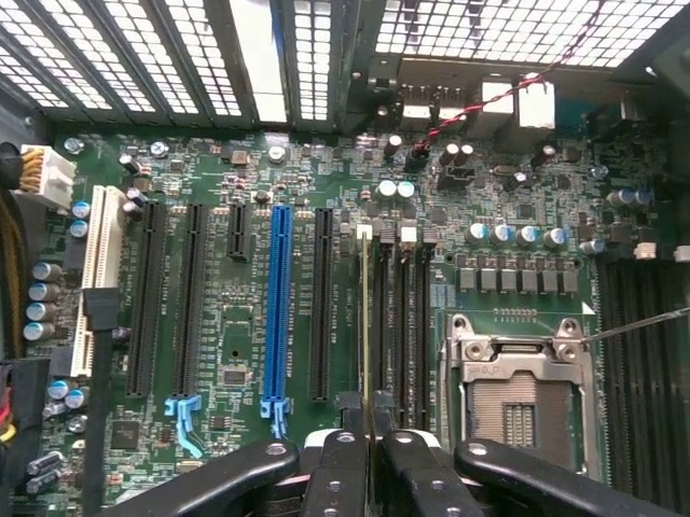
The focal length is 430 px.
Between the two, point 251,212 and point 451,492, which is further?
point 251,212

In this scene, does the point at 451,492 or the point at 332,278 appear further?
the point at 332,278

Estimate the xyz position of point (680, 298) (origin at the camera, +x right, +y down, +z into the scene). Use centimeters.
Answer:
(17.2, 1.8, 21.4)

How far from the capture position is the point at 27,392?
0.177 meters

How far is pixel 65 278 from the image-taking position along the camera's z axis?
199 millimetres

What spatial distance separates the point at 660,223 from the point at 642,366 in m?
0.077

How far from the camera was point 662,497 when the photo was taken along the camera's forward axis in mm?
196

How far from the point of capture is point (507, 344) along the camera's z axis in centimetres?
20.4

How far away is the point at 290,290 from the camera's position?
0.205 m

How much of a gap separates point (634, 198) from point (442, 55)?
12.7 centimetres

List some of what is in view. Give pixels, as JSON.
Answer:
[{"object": "ram", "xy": [367, 324]}]

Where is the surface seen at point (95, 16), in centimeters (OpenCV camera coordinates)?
(-8.3, -8.3, 14.0)

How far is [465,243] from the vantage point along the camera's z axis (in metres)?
0.214

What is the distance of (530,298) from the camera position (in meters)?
0.211

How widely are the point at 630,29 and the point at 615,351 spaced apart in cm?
14.4

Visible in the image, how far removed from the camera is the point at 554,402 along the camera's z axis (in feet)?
0.659

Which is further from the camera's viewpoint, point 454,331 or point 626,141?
point 626,141

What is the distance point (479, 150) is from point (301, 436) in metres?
0.169
